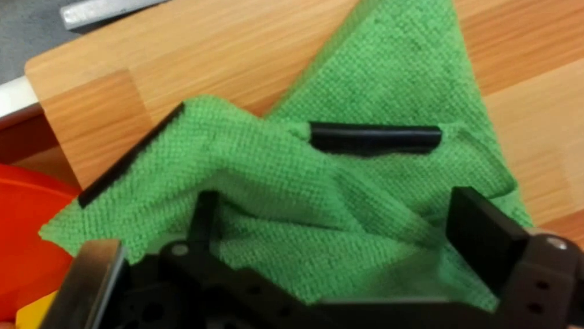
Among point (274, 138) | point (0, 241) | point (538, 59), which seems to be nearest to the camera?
point (274, 138)

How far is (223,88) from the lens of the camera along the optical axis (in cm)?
16.1

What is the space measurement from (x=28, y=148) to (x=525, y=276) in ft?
0.815

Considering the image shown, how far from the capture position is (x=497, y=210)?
0.141 meters

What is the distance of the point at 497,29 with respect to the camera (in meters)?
0.166

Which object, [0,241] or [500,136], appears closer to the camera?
[500,136]

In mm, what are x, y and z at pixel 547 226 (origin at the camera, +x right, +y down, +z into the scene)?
(108, 26, 187)

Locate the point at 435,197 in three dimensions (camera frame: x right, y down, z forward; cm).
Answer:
(5.5, 1.3, 16.7)

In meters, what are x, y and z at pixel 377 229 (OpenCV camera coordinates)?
(0.032, 0.025, 0.164)

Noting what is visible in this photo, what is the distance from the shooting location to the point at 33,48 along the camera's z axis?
26.53 inches

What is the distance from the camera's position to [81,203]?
0.496 feet

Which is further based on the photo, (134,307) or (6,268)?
(6,268)

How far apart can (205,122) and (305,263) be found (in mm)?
63

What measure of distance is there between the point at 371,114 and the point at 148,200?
0.089 metres

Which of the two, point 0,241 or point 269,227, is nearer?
point 269,227

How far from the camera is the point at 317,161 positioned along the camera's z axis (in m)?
0.148

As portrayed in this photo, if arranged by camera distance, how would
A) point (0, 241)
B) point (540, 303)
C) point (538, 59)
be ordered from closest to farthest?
1. point (540, 303)
2. point (538, 59)
3. point (0, 241)

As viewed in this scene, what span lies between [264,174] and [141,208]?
0.159ft

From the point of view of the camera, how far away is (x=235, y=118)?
149mm

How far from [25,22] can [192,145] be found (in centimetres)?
68.8

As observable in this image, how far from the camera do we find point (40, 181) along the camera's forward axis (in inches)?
6.95

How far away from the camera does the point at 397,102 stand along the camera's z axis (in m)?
0.160
